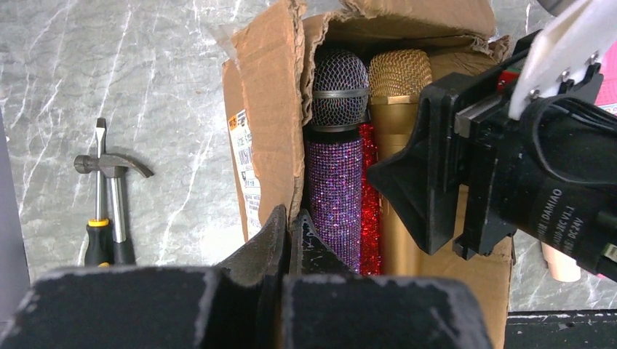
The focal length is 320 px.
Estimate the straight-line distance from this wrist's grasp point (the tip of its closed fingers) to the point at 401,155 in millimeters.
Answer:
71

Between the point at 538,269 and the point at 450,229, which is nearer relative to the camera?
the point at 450,229

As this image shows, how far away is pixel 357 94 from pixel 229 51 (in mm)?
147

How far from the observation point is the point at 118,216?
307 mm

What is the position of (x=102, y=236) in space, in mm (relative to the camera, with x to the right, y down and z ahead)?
(-200, 59, 304)

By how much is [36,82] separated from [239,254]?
0.334 metres

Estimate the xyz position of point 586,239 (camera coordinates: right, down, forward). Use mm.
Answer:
(102, 23, 114)

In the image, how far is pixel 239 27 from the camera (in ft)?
0.952

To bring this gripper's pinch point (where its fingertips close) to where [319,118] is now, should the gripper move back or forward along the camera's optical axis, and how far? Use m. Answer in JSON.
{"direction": "forward", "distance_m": 0.056}

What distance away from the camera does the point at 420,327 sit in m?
0.031

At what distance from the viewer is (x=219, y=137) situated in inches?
12.04

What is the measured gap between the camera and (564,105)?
0.126 metres

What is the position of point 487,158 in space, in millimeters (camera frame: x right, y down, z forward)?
(72, -7, 125)

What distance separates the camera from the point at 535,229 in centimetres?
12.9

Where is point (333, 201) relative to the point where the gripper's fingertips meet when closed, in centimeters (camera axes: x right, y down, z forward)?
(2.5, 0.0, 7.6)

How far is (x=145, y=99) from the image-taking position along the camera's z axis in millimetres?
298

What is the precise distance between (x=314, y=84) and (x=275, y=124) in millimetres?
67

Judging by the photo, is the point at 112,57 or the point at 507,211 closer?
the point at 507,211

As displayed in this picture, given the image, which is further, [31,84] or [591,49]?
[31,84]

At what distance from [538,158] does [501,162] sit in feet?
0.043

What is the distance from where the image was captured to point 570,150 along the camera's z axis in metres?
0.119

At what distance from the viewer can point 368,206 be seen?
0.250 m

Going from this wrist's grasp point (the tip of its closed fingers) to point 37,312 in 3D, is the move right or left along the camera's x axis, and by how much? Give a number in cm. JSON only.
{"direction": "left", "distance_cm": 2.1}

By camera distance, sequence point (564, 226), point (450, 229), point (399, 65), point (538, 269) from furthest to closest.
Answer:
point (538, 269) → point (399, 65) → point (450, 229) → point (564, 226)

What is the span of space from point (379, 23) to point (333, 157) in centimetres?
8.8

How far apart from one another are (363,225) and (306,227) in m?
0.150

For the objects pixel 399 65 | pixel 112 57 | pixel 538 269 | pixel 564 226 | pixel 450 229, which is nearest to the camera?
pixel 564 226
